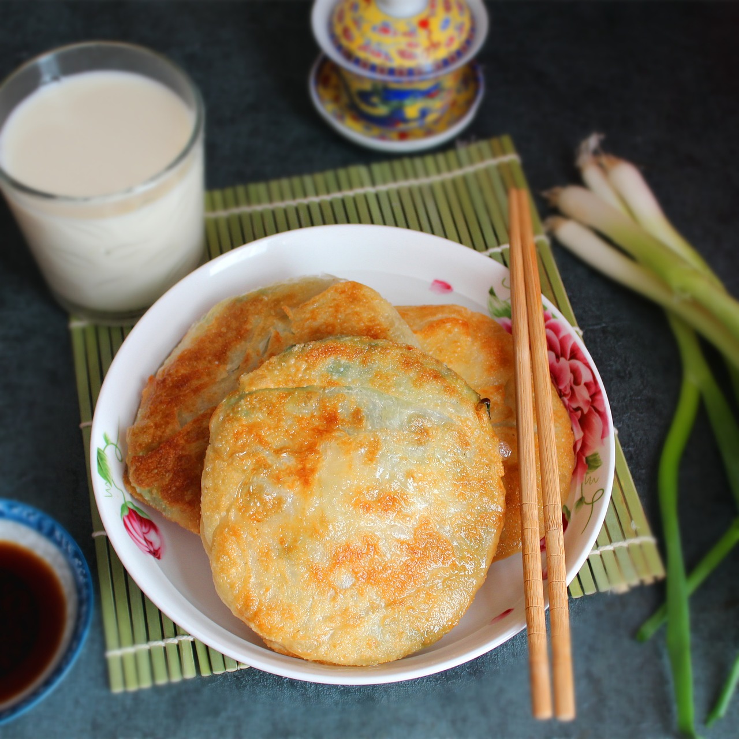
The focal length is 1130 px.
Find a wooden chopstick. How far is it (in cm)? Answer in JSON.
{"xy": [527, 471], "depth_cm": 43.3}
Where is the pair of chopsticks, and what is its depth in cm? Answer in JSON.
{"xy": [549, 477], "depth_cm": 43.0}
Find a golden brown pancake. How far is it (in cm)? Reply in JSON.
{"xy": [351, 501], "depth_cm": 41.1}
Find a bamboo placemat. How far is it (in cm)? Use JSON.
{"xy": [345, 198], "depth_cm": 57.9}
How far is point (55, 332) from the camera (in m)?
0.553
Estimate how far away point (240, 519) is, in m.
0.413
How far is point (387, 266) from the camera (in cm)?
50.8
